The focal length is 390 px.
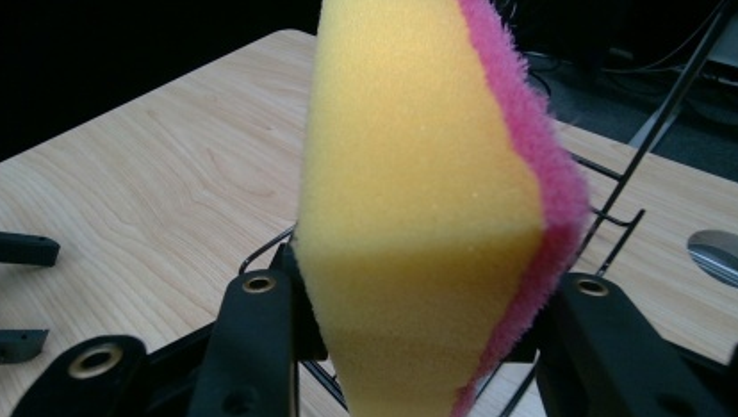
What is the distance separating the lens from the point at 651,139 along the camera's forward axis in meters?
0.204

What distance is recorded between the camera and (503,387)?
211 millimetres

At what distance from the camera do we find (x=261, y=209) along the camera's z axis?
315 millimetres

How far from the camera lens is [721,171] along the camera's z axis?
123.0cm

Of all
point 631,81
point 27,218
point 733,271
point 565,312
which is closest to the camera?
point 565,312

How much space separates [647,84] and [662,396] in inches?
76.42

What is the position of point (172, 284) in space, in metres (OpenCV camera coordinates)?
(-0.138, 0.053, 0.271)

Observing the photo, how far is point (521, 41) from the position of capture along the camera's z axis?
5.624ft

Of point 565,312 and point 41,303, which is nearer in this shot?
point 565,312

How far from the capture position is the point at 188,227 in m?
0.307

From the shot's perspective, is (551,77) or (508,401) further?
(551,77)

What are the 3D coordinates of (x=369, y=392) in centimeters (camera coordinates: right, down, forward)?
(0.0, 3.2, 6.8)

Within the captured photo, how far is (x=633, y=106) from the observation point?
1.474 metres

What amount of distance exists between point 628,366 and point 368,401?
0.043 metres

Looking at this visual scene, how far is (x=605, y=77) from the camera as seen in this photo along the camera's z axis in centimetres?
161.4

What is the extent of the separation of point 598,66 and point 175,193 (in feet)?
4.768

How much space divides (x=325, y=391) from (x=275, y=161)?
0.688ft
